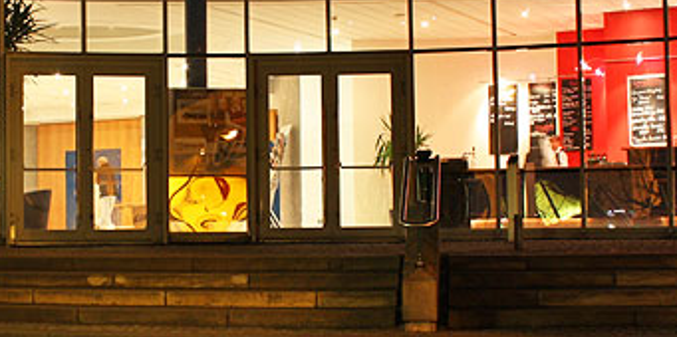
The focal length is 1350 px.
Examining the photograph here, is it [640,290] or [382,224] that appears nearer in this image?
[640,290]

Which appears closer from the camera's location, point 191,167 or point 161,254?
point 161,254

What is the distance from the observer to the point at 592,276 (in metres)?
13.3

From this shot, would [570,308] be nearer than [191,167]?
Yes

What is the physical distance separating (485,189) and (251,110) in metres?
3.34

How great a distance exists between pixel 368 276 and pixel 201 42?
637 centimetres

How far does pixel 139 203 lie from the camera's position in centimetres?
1813

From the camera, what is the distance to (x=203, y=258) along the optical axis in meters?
13.7

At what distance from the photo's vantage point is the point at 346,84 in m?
18.7

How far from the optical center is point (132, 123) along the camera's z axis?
18179 millimetres

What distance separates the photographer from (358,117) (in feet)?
61.0

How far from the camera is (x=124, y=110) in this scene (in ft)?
59.7

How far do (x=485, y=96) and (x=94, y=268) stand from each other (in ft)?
22.9

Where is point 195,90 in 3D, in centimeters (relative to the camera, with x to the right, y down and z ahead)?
(-196, -108, 1846)

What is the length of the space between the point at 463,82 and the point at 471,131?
707 millimetres

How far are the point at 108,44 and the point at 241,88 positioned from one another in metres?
1.93

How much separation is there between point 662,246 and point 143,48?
23.8ft

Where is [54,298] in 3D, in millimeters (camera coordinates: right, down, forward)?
(-2843, 1311, 13379)

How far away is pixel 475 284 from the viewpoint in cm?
1315

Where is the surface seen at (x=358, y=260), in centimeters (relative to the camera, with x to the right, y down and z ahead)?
(19, 92, 1358)

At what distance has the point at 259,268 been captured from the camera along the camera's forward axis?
44.4ft
